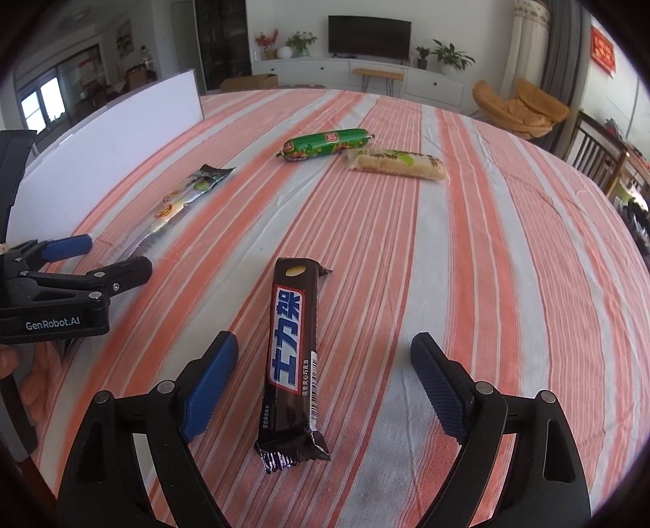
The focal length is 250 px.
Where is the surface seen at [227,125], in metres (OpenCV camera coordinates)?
(-0.145, -0.222, 0.320)

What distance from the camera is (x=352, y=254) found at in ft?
0.513

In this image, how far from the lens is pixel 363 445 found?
9.0 centimetres

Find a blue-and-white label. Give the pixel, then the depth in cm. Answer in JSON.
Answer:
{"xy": [290, 358], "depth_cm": 9.8}

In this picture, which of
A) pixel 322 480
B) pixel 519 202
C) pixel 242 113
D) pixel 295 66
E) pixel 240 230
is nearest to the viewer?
pixel 322 480

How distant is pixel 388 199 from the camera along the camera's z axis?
0.628 ft

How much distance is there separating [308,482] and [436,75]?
2821 mm

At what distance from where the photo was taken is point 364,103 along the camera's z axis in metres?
0.369

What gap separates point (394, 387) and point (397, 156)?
19.1cm

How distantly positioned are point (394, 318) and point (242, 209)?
13.7 centimetres

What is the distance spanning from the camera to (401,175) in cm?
21.4

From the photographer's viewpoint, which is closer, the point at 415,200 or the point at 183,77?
the point at 415,200

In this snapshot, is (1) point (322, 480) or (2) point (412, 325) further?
(2) point (412, 325)

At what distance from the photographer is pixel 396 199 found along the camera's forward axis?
19.2 cm

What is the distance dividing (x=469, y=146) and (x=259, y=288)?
332mm

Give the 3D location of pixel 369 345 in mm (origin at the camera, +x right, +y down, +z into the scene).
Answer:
(24, 38, 120)

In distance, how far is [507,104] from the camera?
1.267m

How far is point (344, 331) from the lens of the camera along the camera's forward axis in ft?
0.410
